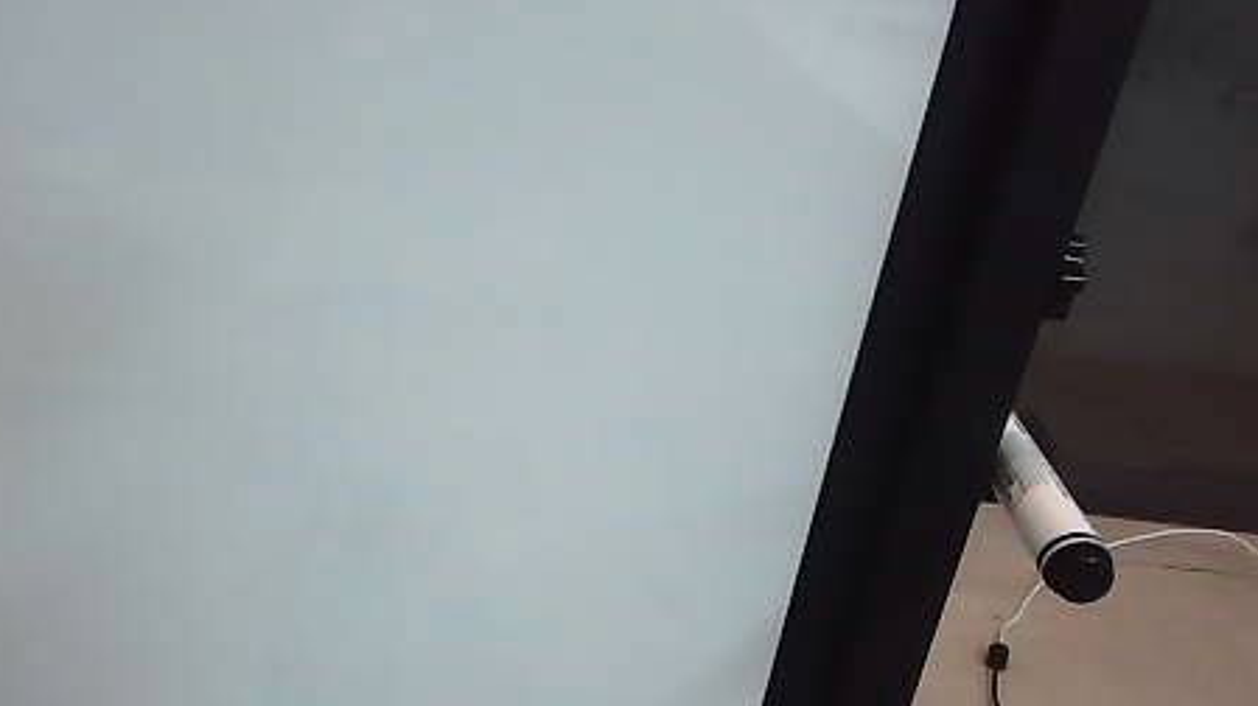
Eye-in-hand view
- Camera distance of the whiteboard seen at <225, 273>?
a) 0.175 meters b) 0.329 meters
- b)
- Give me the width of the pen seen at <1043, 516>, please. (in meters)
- 0.016 meters
